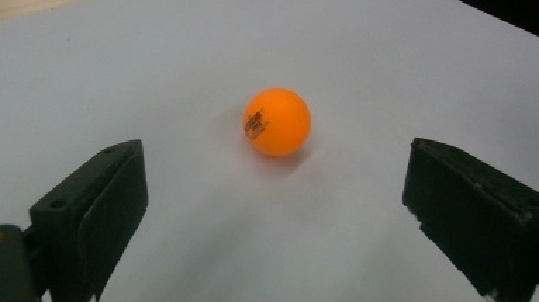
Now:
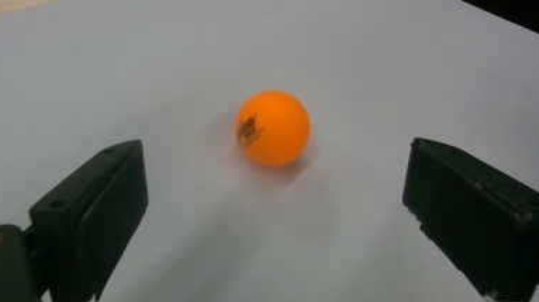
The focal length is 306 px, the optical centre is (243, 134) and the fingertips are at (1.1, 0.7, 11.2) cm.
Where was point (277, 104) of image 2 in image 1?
[282, 101]
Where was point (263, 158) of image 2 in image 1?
[268, 148]
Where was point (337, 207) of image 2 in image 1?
[334, 194]
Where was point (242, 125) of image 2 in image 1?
[250, 119]
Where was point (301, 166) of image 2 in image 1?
[303, 156]
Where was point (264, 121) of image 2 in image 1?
[269, 115]
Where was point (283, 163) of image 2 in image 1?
[286, 154]
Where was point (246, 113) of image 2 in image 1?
[254, 108]
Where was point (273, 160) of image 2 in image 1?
[277, 151]
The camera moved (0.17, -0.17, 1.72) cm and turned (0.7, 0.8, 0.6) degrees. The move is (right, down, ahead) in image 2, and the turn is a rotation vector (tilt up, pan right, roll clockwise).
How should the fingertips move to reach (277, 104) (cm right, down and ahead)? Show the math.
In image 1: (282, 101)
Lens distortion: small
With the camera's turn undone = (282, 101) rotated by (-0.7, -0.8, -0.6) degrees = (277, 104)
Disparity in x = 277 - 277 = 0 px, too small to triangulate
Depth ≈ 14.9 cm
Right of the camera = (x - centre x) × depth / focal length = (277 - 243) × 14.9 / 306 = 1.7 cm
Down from the camera = (y - centre y) × depth / focal length = (104 - 134) × 14.9 / 306 = -1.5 cm
Offset = (right, down, depth) - fingertips = (1.7, -1.5, 14.9) - (1.1, 0.7, 11.2) = (0.6, -2.2, 3.7) cm
Between the fingers? no
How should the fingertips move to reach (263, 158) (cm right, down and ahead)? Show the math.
In image 1: (268, 148)
Lens distortion: small
With the camera's turn undone = (268, 148) rotated by (-0.7, -0.8, -0.6) degrees = (264, 151)
Disparity in y = 151 - 158 = -7 px, too small to triangulate
Depth ≈ 15.3 cm
Right of the camera = (x - centre x) × depth / focal length = (263 - 243) × 15.3 / 306 = 1.0 cm
Down from the camera = (y - centre y) × depth / focal length = (158 - 134) × 15.3 / 306 = 1.2 cm
Offset = (right, down, depth) - fingertips = (1.0, 1.2, 15.3) - (1.1, 0.7, 11.2) = (-0.1, 0.5, 4.1) cm
Between the fingers? no
